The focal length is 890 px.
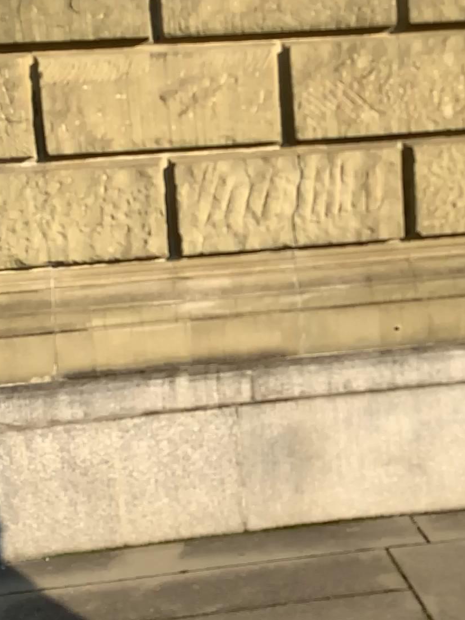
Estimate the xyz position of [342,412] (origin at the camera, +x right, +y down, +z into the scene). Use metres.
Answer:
(0.52, 0.48, 4.17)

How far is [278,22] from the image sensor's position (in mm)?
4091

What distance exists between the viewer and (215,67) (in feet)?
13.5

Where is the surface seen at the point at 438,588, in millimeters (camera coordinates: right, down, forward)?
(796, 1076, 3430)

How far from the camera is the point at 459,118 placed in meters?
4.26

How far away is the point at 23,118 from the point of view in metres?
4.08

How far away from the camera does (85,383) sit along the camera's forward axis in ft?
13.6

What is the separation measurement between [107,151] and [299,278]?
1.09 meters

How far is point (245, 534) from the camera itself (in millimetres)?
4149

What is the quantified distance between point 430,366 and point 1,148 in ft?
7.33

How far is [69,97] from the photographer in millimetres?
4080

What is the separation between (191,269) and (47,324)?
709mm

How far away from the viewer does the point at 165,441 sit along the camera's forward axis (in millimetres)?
4095

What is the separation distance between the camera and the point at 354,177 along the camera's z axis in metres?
4.25

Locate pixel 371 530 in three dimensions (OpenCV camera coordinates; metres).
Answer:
(0.64, 1.01, 4.07)

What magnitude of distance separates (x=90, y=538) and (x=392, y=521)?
141cm
